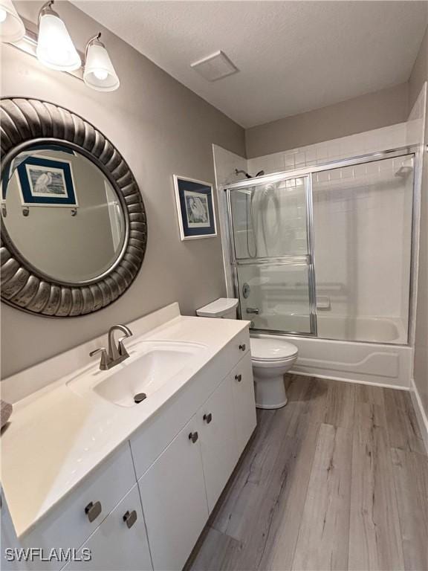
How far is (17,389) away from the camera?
994mm

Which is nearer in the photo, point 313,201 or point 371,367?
point 371,367

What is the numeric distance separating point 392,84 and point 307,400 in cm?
266

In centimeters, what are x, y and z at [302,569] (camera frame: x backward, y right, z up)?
(-109, 35, -113)

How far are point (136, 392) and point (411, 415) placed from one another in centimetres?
183

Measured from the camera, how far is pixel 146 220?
1589mm

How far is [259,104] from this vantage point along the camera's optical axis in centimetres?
241

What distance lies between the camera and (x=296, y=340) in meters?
2.50

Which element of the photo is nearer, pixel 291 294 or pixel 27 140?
pixel 27 140

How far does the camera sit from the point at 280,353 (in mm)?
1964

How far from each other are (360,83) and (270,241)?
1.44 meters

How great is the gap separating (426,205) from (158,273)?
5.81ft

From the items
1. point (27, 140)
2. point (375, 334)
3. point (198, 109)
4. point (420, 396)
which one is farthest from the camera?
point (375, 334)

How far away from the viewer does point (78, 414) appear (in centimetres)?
90

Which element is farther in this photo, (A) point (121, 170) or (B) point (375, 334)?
(B) point (375, 334)

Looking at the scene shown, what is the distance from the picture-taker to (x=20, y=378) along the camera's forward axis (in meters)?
1.01

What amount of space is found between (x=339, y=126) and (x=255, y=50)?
124cm

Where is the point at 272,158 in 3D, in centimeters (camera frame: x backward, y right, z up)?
(-288, 61, 133)

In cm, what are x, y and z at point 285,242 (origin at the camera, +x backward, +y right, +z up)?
(-266, 70, 41)

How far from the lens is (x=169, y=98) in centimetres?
185

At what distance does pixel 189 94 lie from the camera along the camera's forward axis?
206 centimetres

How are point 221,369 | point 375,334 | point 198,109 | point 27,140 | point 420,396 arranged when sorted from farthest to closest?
point 375,334, point 198,109, point 420,396, point 221,369, point 27,140

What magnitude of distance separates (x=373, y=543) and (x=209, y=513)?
70 cm
